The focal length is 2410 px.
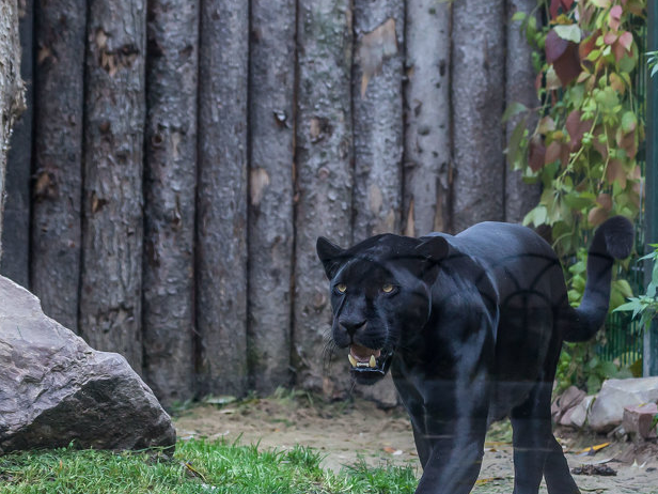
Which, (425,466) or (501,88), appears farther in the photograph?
(501,88)

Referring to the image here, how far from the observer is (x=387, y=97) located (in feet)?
52.5

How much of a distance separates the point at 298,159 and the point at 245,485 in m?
5.33

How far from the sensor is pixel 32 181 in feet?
48.1

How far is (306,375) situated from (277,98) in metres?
1.83

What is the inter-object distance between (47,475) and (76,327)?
4.70 m

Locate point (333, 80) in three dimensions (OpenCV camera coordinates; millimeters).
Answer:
(32, -1087, 15793)

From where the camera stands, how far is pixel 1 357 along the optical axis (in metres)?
10.6

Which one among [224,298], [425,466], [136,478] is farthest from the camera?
[224,298]

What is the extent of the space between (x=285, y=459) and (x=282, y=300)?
3.61 meters

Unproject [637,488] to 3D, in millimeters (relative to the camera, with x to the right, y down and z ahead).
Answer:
(1542, 1207, 11998)

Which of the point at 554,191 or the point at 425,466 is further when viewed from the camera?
the point at 554,191

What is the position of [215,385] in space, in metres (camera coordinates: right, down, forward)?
(-0.73, 0.89, 15.54)

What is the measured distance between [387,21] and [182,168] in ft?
6.02

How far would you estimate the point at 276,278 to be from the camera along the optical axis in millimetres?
15739

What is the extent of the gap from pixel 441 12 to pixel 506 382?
7.23m

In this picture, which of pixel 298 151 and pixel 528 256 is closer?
pixel 528 256

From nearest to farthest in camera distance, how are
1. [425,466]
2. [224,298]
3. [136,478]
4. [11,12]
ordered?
[425,466] → [136,478] → [11,12] → [224,298]

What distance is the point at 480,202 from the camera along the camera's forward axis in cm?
1649

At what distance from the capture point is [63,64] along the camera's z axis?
48.0ft

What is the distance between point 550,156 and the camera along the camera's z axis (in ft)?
52.3

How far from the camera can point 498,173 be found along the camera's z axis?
54.6ft

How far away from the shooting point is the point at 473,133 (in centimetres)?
1648
